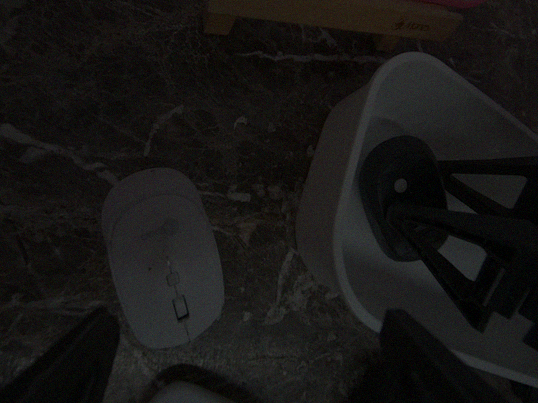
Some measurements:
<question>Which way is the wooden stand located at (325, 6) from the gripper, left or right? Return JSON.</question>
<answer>{"answer": "right"}</answer>
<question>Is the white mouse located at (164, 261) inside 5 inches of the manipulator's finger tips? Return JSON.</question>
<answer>{"answer": true}</answer>
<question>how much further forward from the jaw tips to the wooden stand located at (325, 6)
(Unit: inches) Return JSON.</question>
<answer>{"answer_in": 5.1}</answer>
